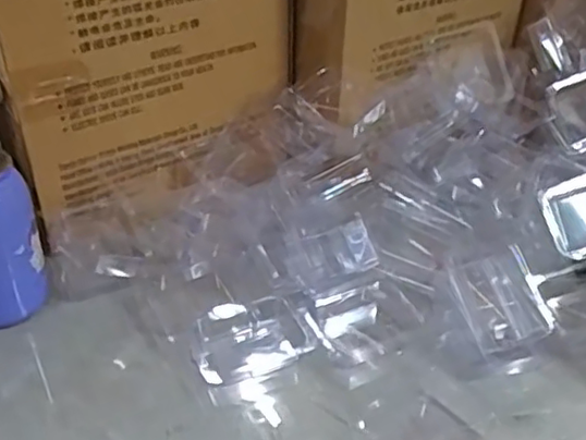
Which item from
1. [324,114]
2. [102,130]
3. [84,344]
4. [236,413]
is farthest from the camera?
[324,114]

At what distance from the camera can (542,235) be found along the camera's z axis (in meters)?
0.659

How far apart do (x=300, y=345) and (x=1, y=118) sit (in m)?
0.313

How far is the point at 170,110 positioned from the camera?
25.07 inches

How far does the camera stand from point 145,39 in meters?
0.581

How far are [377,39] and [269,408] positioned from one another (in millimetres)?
377

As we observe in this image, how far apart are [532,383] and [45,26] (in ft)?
1.520

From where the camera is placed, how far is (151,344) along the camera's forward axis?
541 millimetres

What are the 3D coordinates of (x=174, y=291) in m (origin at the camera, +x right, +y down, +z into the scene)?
(-0.101, 0.061, 0.571)

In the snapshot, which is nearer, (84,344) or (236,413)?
(236,413)

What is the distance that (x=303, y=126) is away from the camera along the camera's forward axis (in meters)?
0.664

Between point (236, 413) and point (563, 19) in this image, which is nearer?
point (236, 413)

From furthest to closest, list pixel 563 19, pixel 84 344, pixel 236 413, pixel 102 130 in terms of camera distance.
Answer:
pixel 563 19 > pixel 102 130 > pixel 84 344 > pixel 236 413

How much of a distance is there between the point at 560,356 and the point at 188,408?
0.290 meters

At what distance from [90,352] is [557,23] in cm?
62.1

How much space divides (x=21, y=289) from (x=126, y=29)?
0.761ft

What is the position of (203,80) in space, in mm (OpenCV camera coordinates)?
(-86, -134, 643)

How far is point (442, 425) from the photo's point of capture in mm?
472

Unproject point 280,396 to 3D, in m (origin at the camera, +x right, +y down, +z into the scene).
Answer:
(-0.009, 0.130, 0.491)

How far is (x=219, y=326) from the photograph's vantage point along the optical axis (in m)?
0.518

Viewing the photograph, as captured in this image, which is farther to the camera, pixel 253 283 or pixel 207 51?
pixel 207 51

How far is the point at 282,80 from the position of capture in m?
0.691

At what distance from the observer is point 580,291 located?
58.5 cm
